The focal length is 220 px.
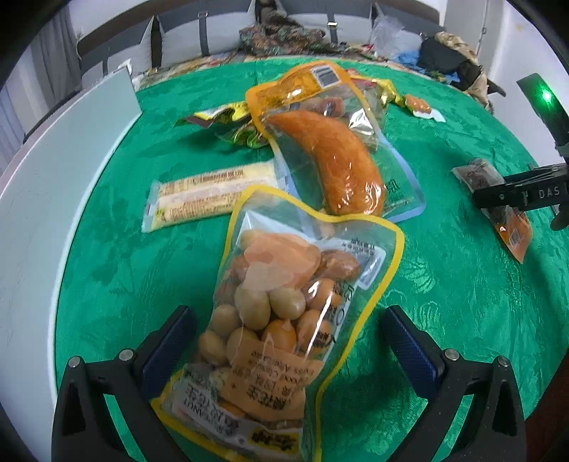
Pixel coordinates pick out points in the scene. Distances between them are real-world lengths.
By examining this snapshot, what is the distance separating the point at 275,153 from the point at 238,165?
3.5 cm

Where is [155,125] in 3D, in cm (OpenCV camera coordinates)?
(-17.8, -16.0, 22.8)

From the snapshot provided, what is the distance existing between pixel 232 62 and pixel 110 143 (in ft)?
2.38

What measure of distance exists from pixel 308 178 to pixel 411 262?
86 millimetres

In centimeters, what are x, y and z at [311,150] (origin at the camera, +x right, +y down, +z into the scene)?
(1.6, -6.1, 13.3)

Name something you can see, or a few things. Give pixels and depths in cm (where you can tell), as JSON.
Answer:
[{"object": "clear yellow-edged peanut bag", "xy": [284, 302]}, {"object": "cream bar pack", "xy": [210, 198], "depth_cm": 13.7}, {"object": "orange sausage pouch", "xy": [330, 166], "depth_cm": 12.5}, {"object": "green tablecloth", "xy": [124, 284], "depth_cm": 11.8}, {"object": "white panel", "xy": [54, 177]}]

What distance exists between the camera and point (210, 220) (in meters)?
0.14

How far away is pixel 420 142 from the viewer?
0.20m

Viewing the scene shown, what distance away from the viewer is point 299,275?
96mm

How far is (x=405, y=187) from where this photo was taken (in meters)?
0.12

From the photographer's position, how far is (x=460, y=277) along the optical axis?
11.5 centimetres

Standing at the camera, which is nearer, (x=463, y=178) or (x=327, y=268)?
(x=327, y=268)

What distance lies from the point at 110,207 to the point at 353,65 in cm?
55.1

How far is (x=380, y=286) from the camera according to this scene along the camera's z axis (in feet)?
0.34

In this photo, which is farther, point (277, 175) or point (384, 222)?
point (277, 175)

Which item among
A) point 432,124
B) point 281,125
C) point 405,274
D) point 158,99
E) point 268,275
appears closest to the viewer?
point 268,275

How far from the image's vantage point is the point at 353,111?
0.14m

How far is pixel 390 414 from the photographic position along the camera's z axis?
0.257 feet
